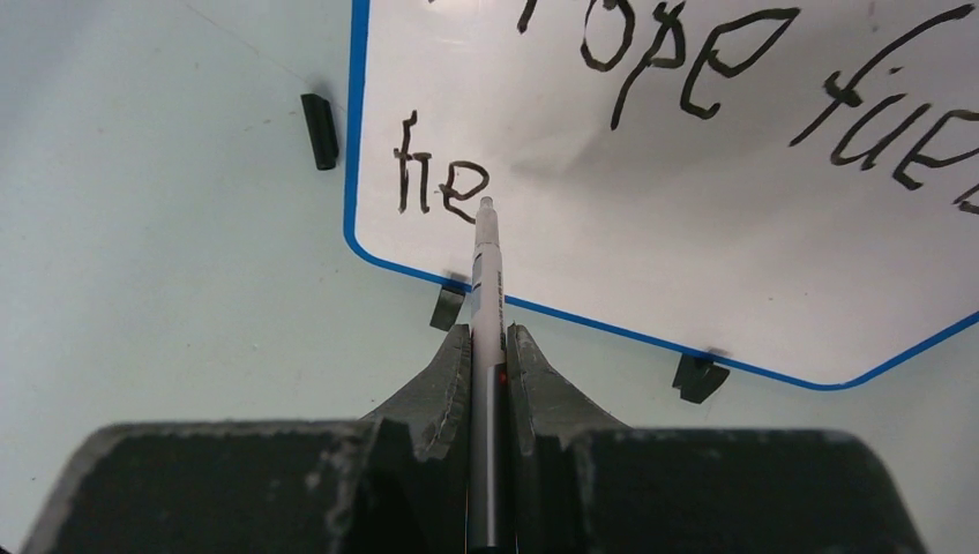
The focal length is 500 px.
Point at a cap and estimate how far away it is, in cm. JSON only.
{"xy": [320, 129], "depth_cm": 27.9}
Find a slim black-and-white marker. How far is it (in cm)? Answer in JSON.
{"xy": [486, 271], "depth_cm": 15.8}
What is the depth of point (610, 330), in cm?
28.2
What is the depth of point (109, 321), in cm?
27.8
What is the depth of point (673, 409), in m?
0.306
